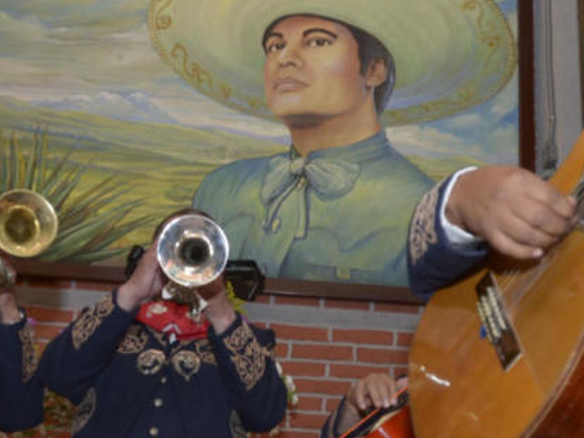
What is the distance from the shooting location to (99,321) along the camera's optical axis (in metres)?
3.27

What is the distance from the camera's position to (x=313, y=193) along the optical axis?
533 cm

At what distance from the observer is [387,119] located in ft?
18.0

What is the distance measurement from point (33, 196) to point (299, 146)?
5.81ft

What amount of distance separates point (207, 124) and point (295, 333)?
48.9 inches

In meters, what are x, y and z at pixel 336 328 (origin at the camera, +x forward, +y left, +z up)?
(5.23, -0.23, -0.56)

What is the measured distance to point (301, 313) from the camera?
520 centimetres

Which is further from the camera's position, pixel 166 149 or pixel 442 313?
pixel 166 149

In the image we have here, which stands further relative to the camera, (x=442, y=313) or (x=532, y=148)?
(x=532, y=148)

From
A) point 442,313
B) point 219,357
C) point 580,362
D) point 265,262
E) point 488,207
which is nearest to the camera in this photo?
point 580,362

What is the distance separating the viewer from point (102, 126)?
5587 millimetres

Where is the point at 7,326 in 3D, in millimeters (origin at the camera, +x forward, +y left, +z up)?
(3361, 941, -356)

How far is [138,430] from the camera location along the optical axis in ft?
10.3

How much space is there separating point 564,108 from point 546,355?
13.2ft

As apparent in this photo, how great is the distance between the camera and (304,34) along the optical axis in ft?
18.7

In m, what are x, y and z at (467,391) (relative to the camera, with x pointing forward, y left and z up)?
(1.71, -0.29, -0.29)

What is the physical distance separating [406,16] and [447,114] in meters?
0.63

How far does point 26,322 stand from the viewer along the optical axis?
3.44 metres

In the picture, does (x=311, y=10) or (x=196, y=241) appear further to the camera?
(x=311, y=10)

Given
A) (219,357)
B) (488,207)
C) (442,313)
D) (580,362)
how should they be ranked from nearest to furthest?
(580,362), (488,207), (442,313), (219,357)

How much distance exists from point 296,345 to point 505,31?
6.77ft

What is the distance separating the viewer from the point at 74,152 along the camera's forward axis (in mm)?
5511

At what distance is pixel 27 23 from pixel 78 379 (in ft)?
10.3
